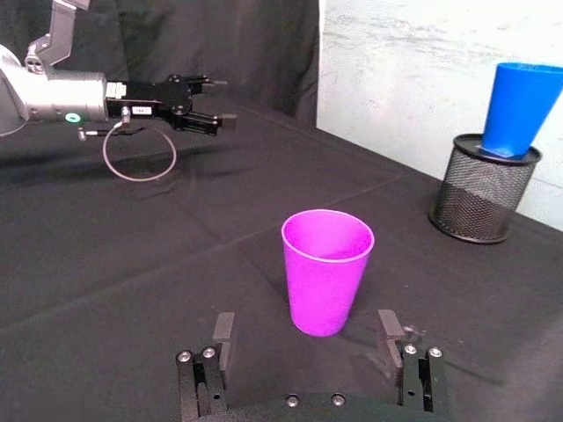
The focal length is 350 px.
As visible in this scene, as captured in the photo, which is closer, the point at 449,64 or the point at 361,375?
the point at 361,375

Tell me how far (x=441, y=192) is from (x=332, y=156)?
21.8 cm

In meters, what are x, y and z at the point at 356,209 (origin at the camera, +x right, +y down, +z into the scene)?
(0.094, -0.002, 0.432)

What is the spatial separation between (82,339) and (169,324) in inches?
2.46

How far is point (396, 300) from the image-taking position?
300mm

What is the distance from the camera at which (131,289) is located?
0.300m

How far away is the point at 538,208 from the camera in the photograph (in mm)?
649

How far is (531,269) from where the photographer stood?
0.343 metres

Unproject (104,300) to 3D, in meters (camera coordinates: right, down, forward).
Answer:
(-0.148, 0.074, 0.288)

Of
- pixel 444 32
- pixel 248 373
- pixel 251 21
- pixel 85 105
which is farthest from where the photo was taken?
pixel 251 21

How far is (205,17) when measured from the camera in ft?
2.655

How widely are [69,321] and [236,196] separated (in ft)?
0.772

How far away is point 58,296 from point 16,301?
32 millimetres

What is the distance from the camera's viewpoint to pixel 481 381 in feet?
0.777

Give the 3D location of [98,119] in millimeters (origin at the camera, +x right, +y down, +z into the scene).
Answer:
(-211, -107, 396)

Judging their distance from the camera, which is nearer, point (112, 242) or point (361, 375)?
point (361, 375)

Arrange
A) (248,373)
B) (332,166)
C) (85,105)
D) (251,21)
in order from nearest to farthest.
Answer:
1. (248,373)
2. (85,105)
3. (332,166)
4. (251,21)

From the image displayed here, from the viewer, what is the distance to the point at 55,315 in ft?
0.896

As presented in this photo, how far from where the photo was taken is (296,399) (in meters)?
0.106

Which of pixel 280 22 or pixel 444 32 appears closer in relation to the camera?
pixel 444 32

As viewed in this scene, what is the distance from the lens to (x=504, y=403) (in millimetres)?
224

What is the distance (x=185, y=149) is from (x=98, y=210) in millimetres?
211

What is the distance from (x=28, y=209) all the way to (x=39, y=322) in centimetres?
19.6
